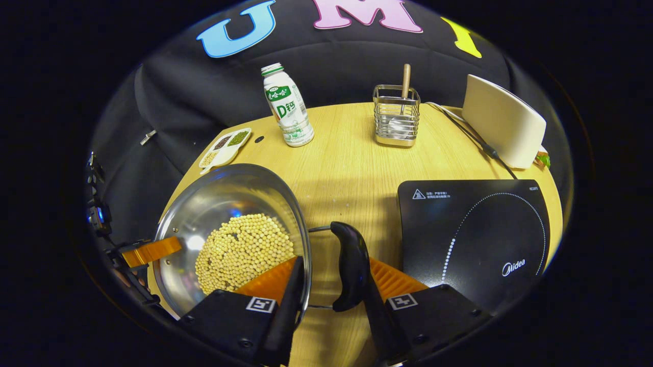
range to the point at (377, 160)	27.1 centimetres
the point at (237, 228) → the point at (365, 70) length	64.3 centimetres
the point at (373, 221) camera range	20.4 centimetres
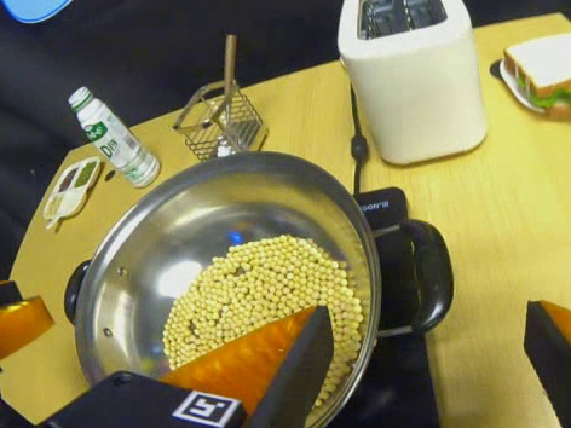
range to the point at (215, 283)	35.5 centimetres
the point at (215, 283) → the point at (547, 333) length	29.4 centimetres
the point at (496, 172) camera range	34.3 centimetres
